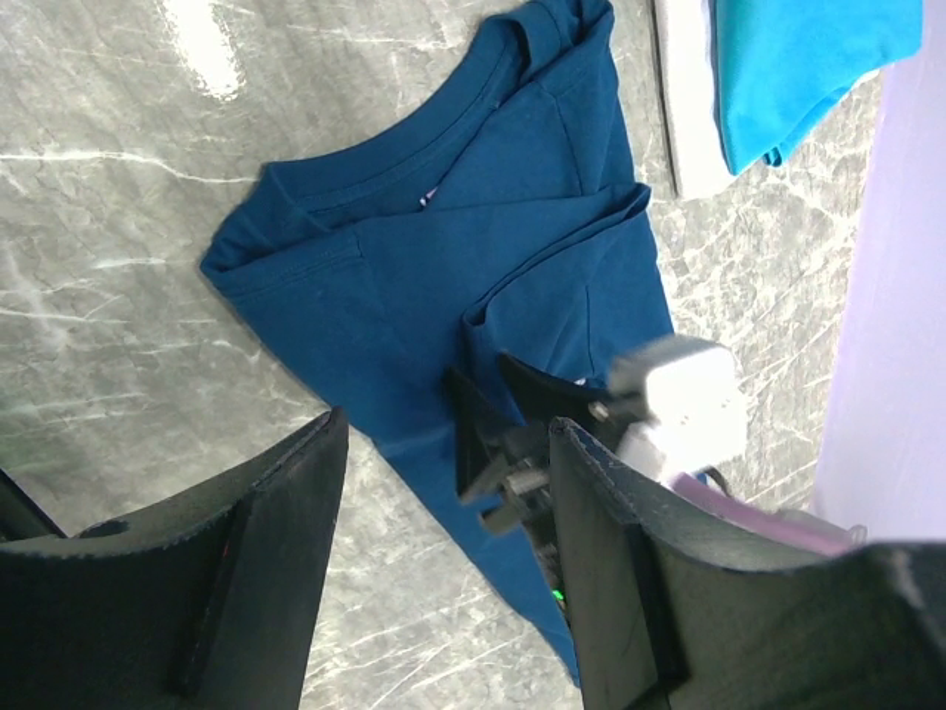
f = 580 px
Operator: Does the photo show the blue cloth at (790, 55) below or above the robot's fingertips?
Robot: Above.
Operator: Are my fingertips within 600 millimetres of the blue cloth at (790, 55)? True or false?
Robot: True.
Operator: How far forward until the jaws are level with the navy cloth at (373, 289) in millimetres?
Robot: 137
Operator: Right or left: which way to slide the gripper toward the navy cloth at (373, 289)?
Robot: left
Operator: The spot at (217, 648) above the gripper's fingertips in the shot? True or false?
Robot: False.
